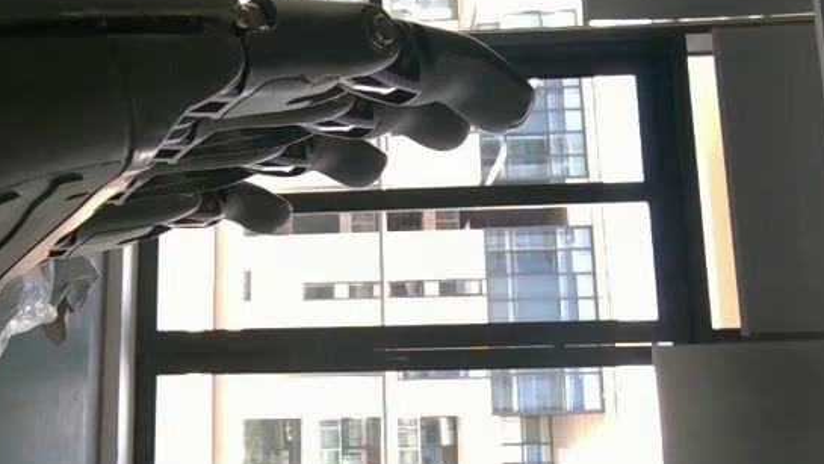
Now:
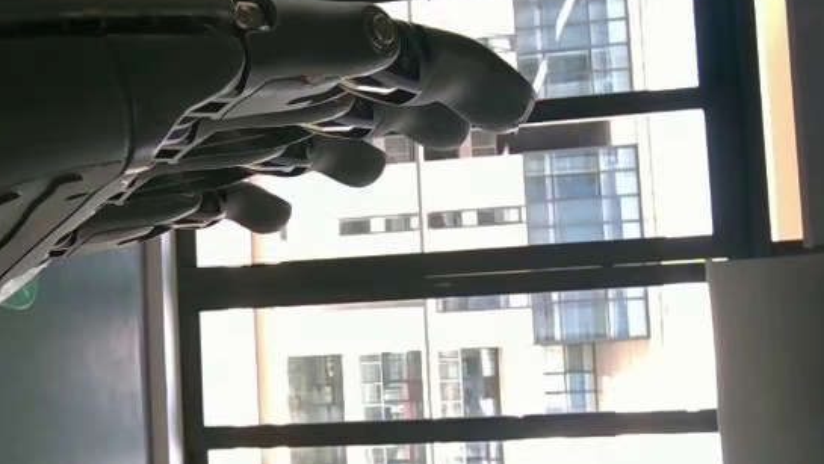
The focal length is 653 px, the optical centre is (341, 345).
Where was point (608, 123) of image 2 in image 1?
[563, 208]
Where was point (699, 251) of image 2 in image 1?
[646, 335]
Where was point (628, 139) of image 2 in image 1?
[583, 221]
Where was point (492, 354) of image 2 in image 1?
[451, 423]
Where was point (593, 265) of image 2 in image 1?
[546, 344]
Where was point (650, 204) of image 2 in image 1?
[604, 283]
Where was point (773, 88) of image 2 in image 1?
[711, 187]
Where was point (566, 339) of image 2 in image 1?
[523, 410]
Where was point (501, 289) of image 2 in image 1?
[457, 365]
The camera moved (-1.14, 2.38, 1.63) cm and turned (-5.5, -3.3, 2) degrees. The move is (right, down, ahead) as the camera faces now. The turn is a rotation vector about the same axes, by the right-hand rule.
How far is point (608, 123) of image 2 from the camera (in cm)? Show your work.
Match in image 1: (563, 208)
Lens distortion: small
Without the rotation = (563, 208) rotated by (5.5, 3.3, -2) degrees = (606, 128)
Shift in y = 128 - 123 = 5 px, too small to triangulate
Estimated depth ≈ 201.3 cm
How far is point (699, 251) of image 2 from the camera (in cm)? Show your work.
Match in image 1: (646, 335)
Lens distortion: small
Without the rotation = (646, 335) rotated by (5.5, 3.3, -2) degrees = (694, 259)
Shift in y = 259 - 251 = 8 px, too small to triangulate
Estimated depth ≈ 190.6 cm
